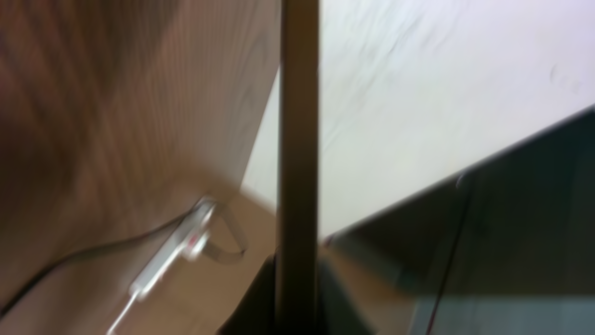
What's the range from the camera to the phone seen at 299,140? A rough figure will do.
around 0.07 meters
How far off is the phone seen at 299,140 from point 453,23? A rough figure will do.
around 0.35 meters
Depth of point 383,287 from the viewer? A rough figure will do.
around 1.06 meters
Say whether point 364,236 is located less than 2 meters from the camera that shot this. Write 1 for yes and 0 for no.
1
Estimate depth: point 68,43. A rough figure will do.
around 0.14 meters
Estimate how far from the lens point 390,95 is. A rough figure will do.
around 0.45 meters
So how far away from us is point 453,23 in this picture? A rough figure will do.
around 0.33 meters
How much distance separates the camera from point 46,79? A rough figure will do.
around 0.14 meters
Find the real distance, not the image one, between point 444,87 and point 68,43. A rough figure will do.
around 0.40 meters
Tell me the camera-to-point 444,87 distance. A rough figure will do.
around 0.39 meters
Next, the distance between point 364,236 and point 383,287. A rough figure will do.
around 0.18 meters
